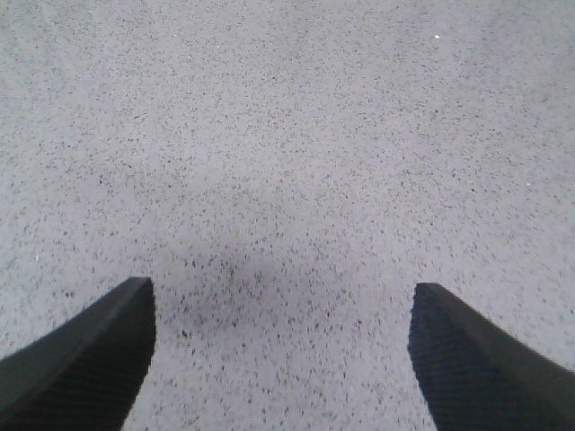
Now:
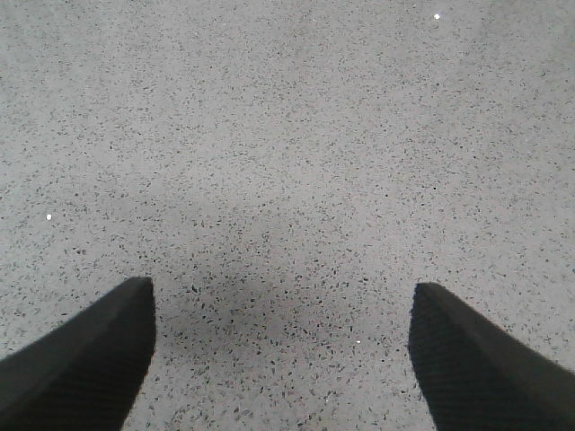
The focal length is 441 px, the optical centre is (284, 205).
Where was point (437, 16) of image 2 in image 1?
[437, 36]
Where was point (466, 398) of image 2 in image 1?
on the gripper
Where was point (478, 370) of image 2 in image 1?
on the gripper
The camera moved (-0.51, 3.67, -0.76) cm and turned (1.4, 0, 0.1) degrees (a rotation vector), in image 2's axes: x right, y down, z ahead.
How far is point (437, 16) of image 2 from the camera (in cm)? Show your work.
Same point in image 1: (437, 36)
Lens distortion: small
Corrected for the turn = (437, 36) rotated by (-1.4, 0, -0.1) degrees = (435, 48)
Disparity in y = 48 - 16 = 32 px
Pixels from centre = 48 - 205 = -157 px
Depth = (focal length · move down - pixels from centre · move ahead) / disparity = (441 · 3.67 - (-157) · (-0.76)) / 32 = (1618.47 - 119.32) / 32 = 1499.15 / 32 = 46.8 cm
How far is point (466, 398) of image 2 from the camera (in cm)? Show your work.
Same point in image 1: it moves with the camera, so can't triangulate
Estimated depth ≈ 8.8 cm
